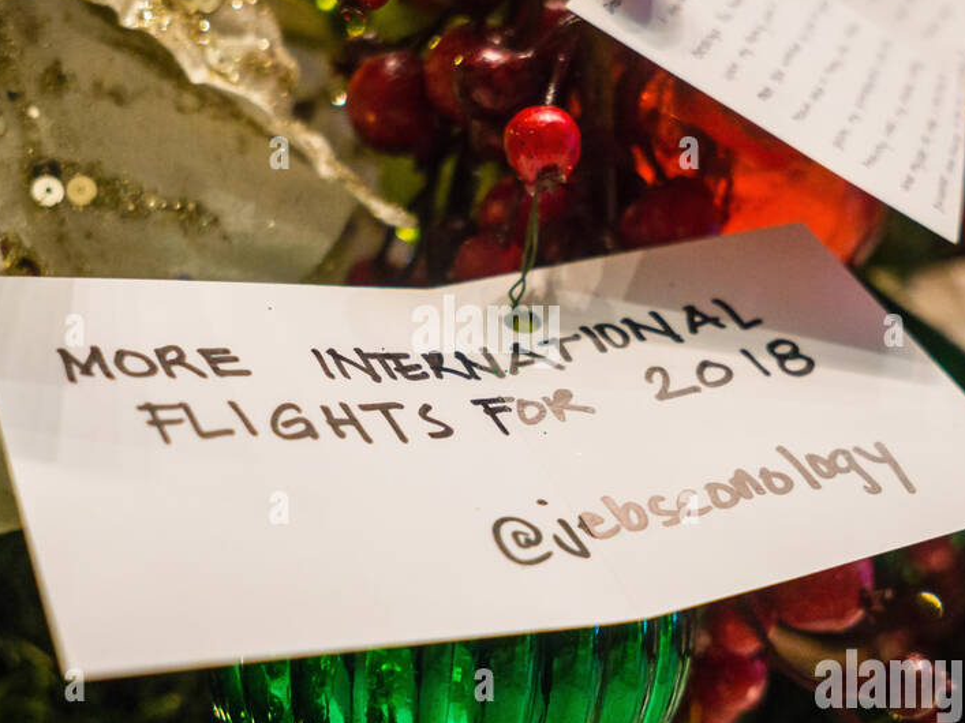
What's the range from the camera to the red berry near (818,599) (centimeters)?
Approximately 26.6 cm.
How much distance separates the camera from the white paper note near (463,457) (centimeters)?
Approximately 22.4 cm.
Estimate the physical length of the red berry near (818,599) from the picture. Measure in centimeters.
Estimated 2.0 cm.
